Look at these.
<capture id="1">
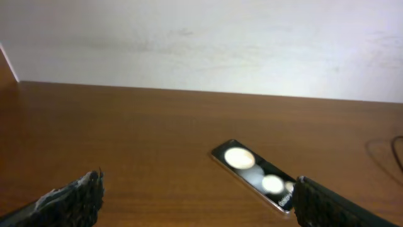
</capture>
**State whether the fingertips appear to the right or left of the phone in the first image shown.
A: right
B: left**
B: left

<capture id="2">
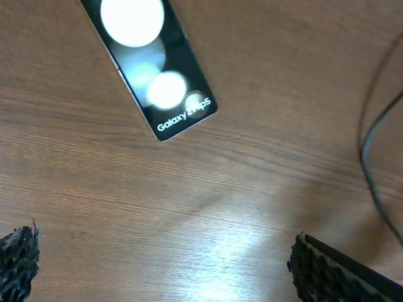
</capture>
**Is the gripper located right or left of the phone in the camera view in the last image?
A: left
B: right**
B: right

